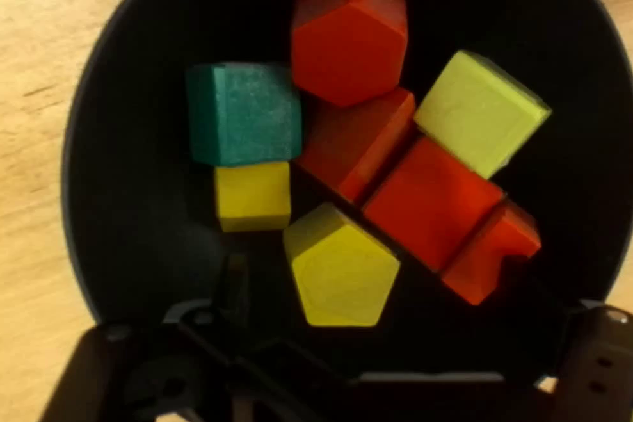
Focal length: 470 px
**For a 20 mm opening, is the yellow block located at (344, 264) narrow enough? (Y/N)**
N

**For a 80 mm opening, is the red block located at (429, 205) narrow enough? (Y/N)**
Y

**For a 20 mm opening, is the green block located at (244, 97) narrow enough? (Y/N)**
N

